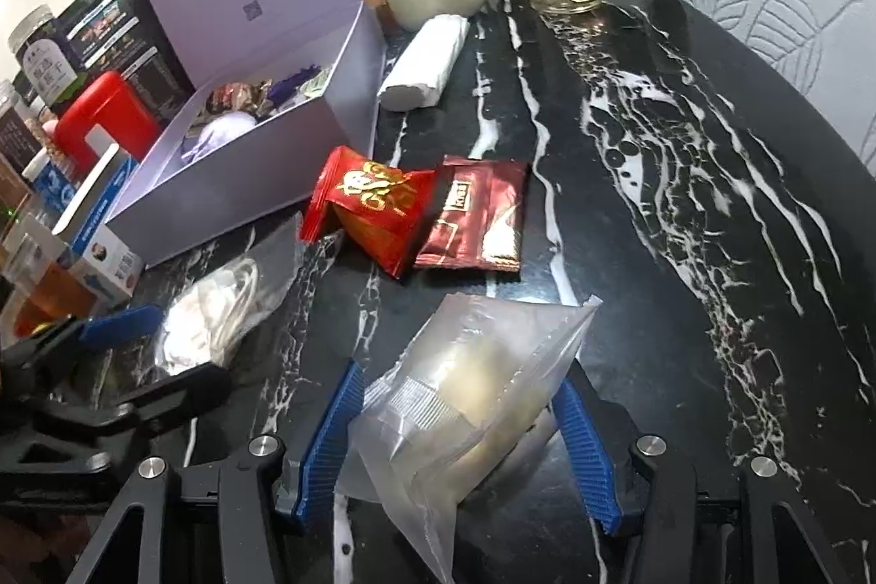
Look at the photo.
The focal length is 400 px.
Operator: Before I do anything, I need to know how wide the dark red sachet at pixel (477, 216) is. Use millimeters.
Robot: 37 millimeters.
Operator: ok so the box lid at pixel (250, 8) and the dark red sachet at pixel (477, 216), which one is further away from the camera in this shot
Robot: The box lid.
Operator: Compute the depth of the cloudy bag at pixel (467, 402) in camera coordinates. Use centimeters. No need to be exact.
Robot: 10 centimeters.
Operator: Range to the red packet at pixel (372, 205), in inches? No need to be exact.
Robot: 7 inches.
